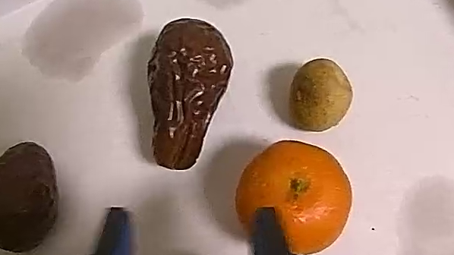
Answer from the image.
Can I get the width of the small tan fruit at (323, 96)? Measure in cm. No need to be exact. Format: JSON
Answer: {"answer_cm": 2}
